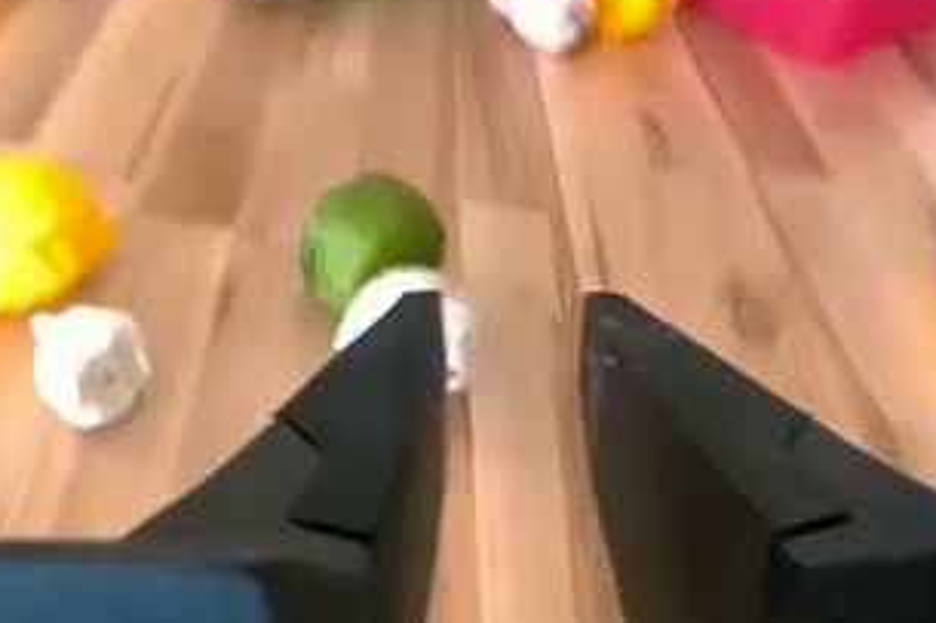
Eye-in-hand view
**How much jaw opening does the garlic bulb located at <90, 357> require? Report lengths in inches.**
It measures about 1.3 in.

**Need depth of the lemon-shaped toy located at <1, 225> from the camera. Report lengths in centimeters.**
31.1 cm.

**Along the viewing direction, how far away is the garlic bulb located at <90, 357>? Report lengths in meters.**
Somewhere near 0.281 m.

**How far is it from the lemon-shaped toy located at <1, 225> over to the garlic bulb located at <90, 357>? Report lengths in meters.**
Looks like 0.060 m.

